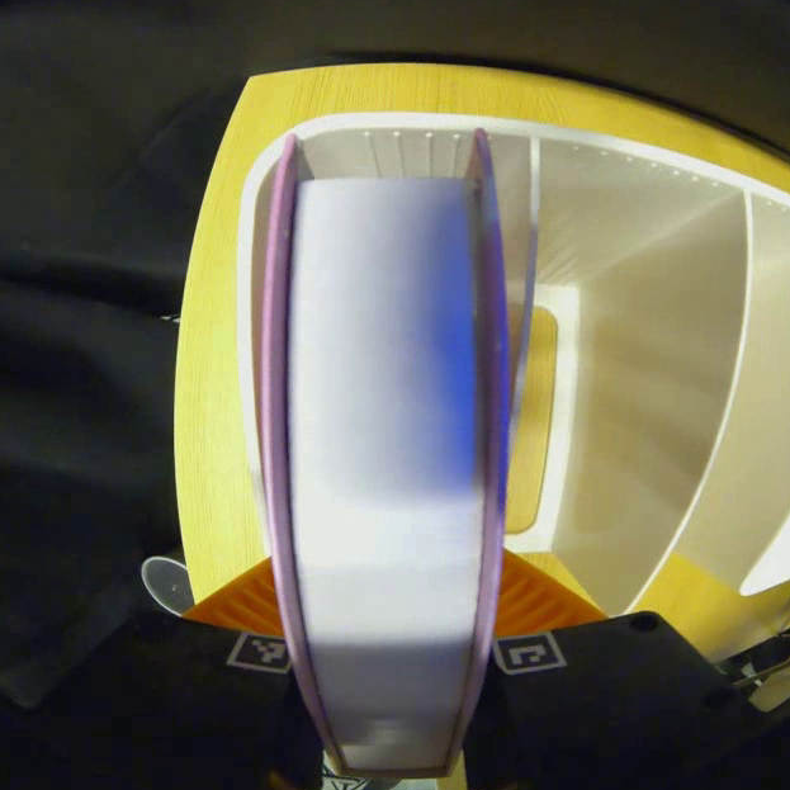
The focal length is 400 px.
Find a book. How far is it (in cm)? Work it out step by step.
Position in the image: (383, 438)
Edges: (261, 446), (508, 458)
Size in the image = sqrt((508 - 261)**2 + (458 - 446)**2) = 247 px
Physical size ~ 4.2 cm
Depth = focal length * physical size / size in the image = 400 * 4.2 / 247 = 6.8 cm
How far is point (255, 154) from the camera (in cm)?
25.3
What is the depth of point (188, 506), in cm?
29.6
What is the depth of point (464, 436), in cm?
6.7
